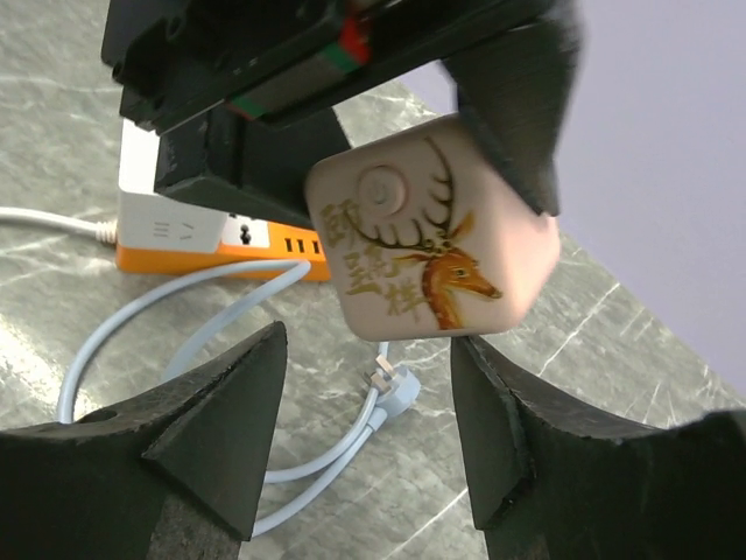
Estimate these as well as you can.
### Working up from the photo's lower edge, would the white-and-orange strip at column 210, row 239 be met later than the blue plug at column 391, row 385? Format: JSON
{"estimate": "yes"}

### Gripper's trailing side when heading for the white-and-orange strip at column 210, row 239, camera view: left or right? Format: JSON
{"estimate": "right"}

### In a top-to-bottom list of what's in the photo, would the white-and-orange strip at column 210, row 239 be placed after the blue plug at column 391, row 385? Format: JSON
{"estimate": "no"}

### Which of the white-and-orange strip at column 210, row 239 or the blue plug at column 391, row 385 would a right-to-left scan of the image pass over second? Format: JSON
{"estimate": "the white-and-orange strip"}

